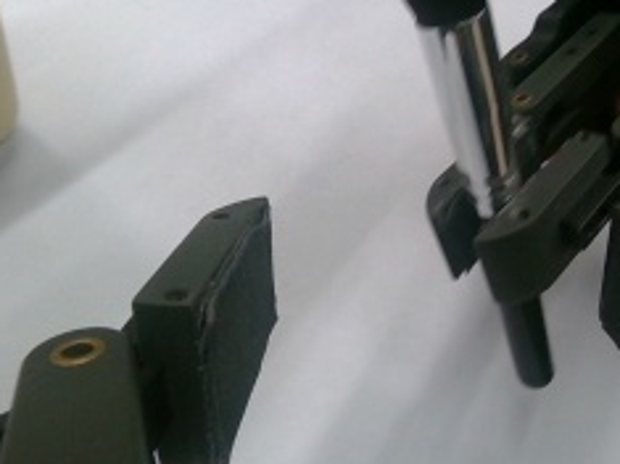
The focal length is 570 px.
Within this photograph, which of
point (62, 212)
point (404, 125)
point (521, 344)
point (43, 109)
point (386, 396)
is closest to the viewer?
point (521, 344)

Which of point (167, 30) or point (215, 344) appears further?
point (167, 30)

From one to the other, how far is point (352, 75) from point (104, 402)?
26.9cm

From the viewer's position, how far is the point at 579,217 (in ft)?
0.414

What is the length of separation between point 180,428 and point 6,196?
17.9 cm

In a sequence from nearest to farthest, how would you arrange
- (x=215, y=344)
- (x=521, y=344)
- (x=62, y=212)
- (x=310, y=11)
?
(x=215, y=344) → (x=521, y=344) → (x=62, y=212) → (x=310, y=11)

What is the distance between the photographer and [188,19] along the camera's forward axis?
30.9 cm

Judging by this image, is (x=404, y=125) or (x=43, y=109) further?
(x=404, y=125)

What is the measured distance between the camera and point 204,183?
0.247 metres

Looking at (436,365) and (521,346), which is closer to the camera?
(521,346)

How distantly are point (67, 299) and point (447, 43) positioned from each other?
0.518ft

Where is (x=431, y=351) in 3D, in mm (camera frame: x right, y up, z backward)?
(47, -47, -219)

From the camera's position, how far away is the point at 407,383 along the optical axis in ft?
0.687

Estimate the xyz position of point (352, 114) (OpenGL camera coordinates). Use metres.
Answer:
(0.022, 0.060, -0.291)

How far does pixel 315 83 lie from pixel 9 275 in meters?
0.167

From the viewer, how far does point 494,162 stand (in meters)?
0.124

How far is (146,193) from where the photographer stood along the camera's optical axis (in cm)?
23.9

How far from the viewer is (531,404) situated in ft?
0.698

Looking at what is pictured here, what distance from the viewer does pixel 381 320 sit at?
22.3 centimetres

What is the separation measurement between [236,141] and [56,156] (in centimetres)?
7.2

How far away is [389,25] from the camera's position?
1.128 feet

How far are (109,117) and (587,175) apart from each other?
0.669 feet

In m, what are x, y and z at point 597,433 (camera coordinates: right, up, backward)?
(0.112, -0.079, -0.210)
